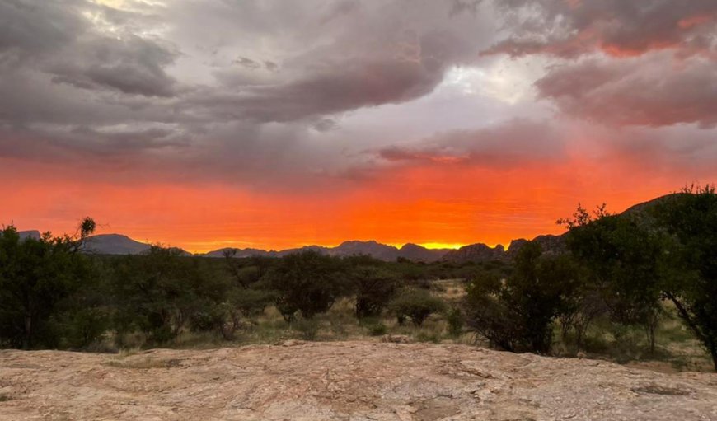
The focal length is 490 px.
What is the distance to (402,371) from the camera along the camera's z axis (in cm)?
1061

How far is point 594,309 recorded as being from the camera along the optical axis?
19.4 m

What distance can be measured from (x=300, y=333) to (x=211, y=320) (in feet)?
13.9

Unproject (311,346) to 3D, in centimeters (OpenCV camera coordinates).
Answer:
(-141, 406, 1465)

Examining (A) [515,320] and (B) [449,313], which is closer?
(A) [515,320]

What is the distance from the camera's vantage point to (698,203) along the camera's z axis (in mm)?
15391

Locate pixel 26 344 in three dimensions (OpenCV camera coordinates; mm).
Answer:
(-12571, 5091, 18594)

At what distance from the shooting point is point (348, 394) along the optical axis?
9.28 meters

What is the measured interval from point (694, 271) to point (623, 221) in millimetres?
3664

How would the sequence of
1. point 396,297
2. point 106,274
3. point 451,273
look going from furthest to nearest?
point 451,273 → point 396,297 → point 106,274

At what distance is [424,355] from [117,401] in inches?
272

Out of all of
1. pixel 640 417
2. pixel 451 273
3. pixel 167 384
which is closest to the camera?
pixel 640 417

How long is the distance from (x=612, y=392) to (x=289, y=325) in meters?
19.4

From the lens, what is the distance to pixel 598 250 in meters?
17.9

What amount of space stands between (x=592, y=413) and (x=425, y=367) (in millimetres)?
3919

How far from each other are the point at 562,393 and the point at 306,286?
2266 centimetres

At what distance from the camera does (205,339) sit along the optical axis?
22016mm

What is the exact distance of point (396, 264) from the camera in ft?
181

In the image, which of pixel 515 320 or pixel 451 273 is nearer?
pixel 515 320

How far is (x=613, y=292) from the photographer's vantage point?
1756 cm

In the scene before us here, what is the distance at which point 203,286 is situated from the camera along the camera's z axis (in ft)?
83.8

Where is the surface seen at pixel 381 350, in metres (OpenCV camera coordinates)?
(0.63, 3.78, 13.24)

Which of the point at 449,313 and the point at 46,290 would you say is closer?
the point at 46,290
